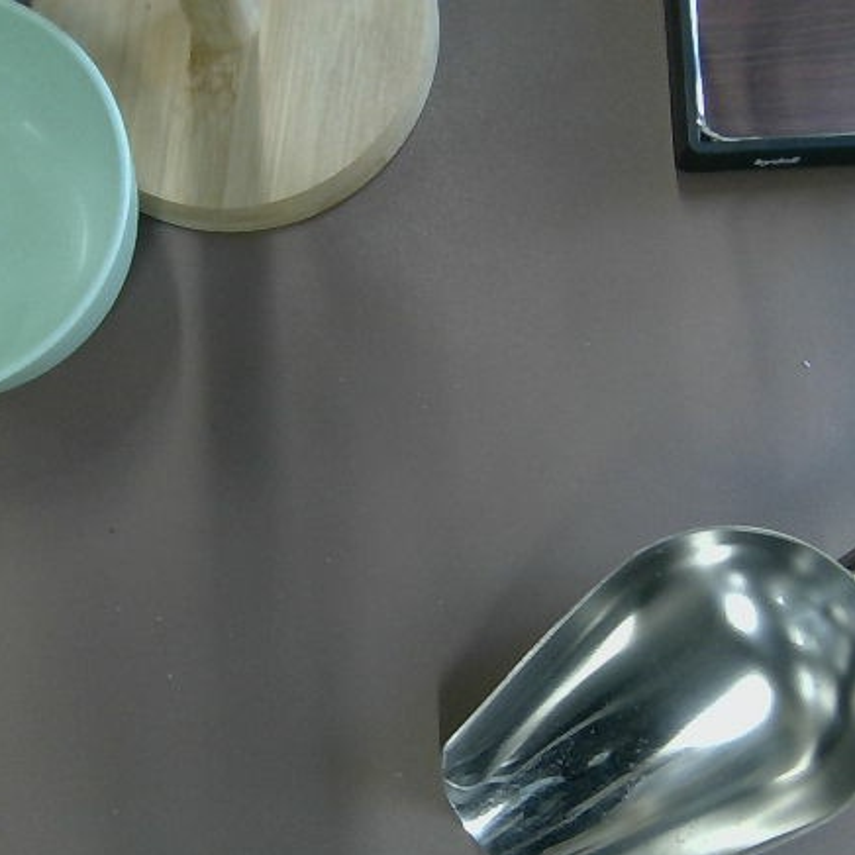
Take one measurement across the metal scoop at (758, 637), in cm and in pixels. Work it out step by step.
Real span ≈ 9.6 cm
Opposite edges: (708, 527), (837, 811)
Apparent span = √((837 - 708)² + (811 - 527)²) = 312 px
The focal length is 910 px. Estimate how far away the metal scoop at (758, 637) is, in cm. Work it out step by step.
Depth = focal length × real span / apparent span = 910 × 9.6 / 312 = 28.0 cm
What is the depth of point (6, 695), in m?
0.319
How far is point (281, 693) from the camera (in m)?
0.317
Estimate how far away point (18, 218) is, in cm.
32.9
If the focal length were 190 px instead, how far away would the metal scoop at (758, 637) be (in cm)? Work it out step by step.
Depth = focal length × real span / apparent span = 190 × 9.6 / 312 = 5.8 cm
